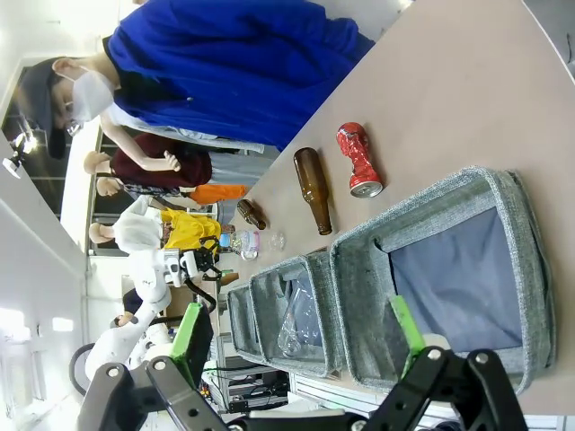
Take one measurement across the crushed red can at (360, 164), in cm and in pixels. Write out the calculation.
Real size ≈ 13.1 cm
Opposite edges: (349, 122), (369, 197)
Apparent size = √((369 − 349)² + (197 − 122)²) = 78 px
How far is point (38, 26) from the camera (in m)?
2.40
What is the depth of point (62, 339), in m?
3.08
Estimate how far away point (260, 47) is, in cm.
60.6
